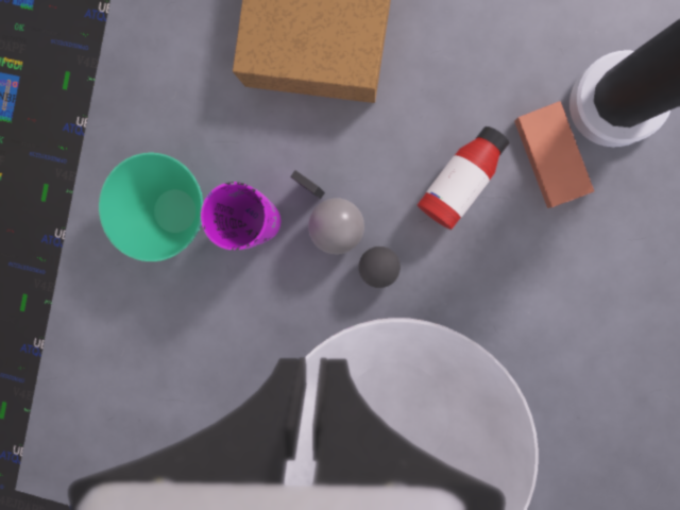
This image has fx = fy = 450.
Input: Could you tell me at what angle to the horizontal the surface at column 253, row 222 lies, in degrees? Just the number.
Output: 0
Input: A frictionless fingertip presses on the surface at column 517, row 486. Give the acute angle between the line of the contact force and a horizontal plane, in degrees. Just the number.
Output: 14
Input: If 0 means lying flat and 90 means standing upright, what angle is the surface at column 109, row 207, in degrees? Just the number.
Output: 69
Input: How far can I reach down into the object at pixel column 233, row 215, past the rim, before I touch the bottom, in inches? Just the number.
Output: 3.5
